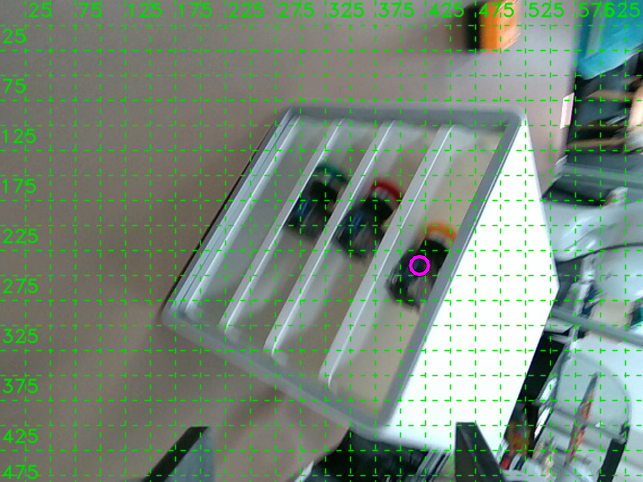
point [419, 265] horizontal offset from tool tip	5.9 cm right
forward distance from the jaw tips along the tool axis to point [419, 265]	22.1 cm
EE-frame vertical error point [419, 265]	4.9 cm up
